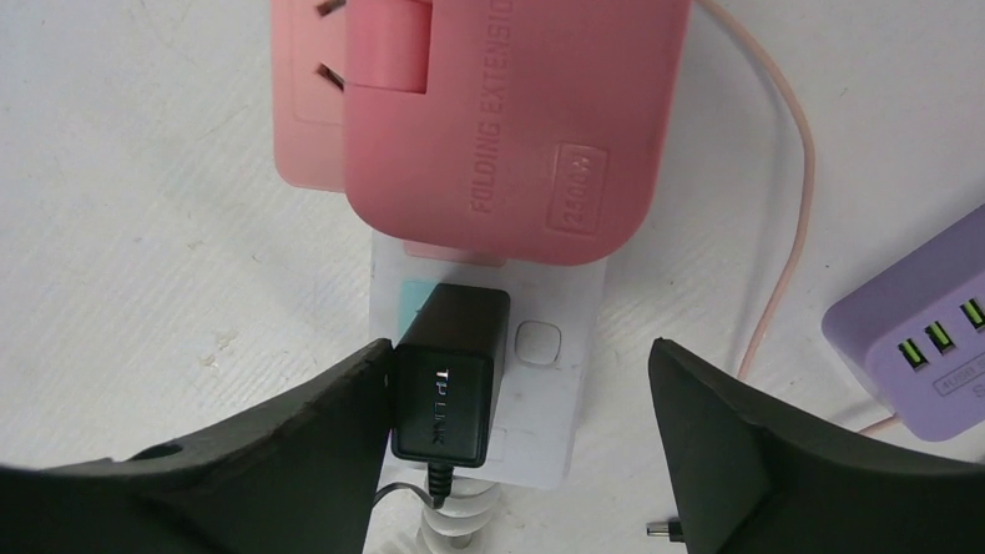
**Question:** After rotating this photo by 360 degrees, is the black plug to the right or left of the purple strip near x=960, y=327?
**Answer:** left

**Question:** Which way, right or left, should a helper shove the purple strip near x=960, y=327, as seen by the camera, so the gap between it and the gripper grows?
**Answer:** right

